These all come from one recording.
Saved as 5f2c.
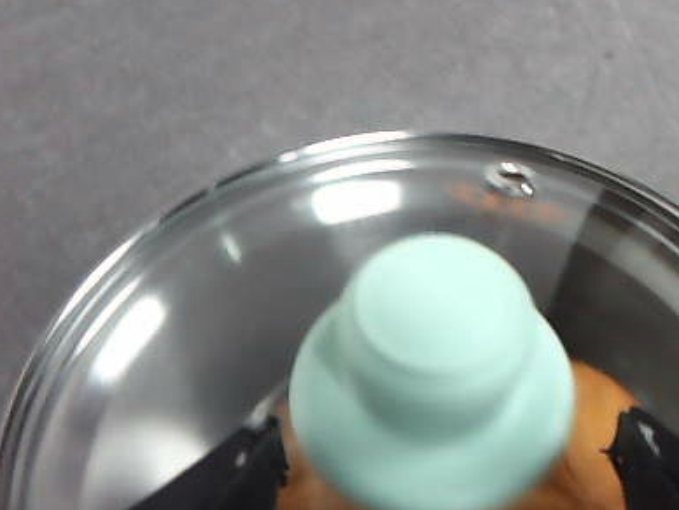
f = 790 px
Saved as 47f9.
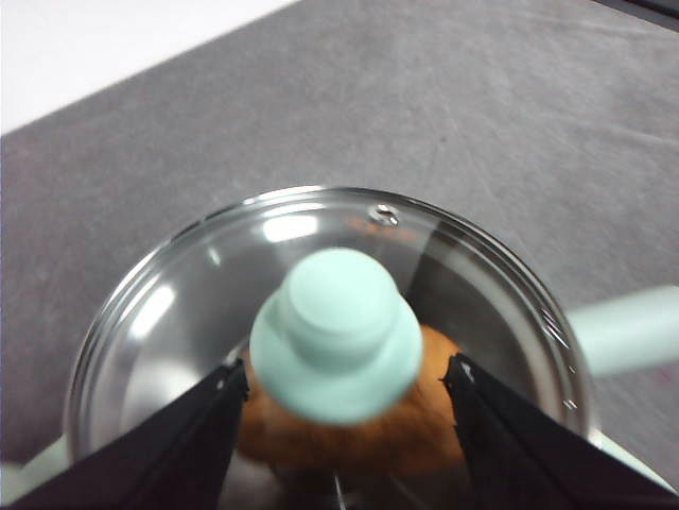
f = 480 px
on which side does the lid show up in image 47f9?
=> left
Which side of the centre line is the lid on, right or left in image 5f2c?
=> left
